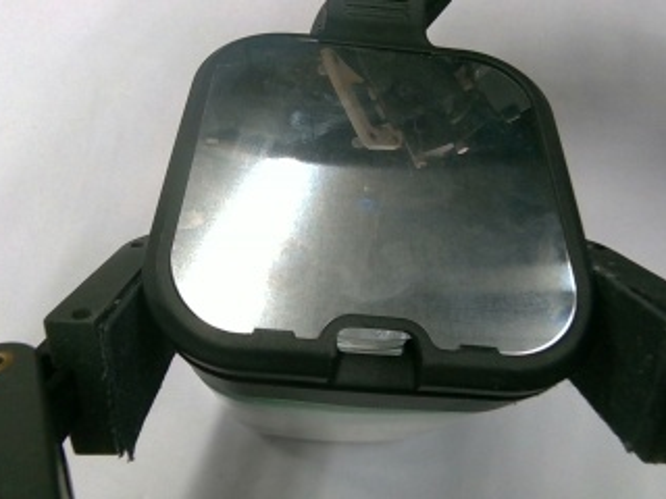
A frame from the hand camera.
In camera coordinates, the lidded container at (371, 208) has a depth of 8.0 cm.
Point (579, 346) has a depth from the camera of 7.3 cm.
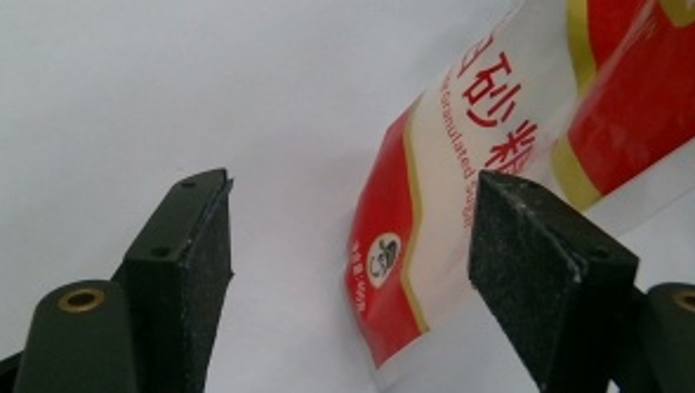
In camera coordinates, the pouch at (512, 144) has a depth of 15.4 cm.
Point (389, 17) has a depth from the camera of 34.8 cm.
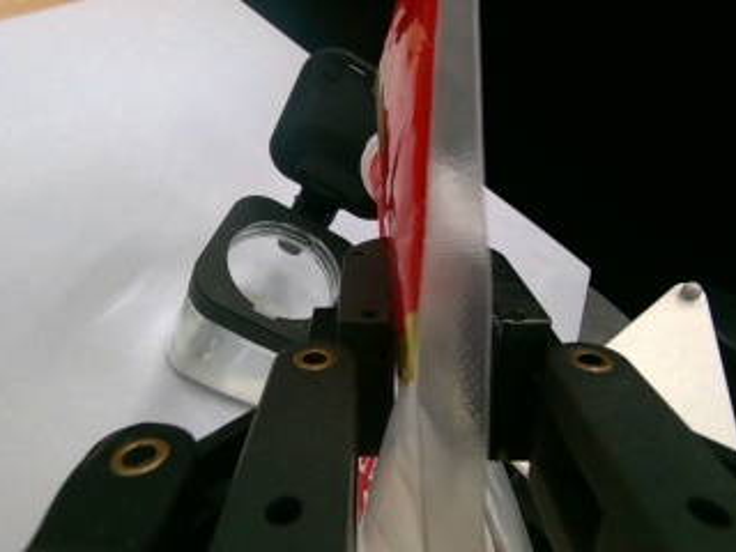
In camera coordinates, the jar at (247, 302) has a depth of 21.9 cm.
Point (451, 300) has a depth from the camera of 7.3 cm.
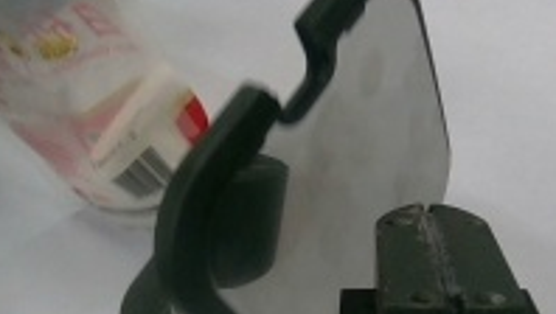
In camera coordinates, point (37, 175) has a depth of 42.4 cm.
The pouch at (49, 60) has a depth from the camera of 26.4 cm.
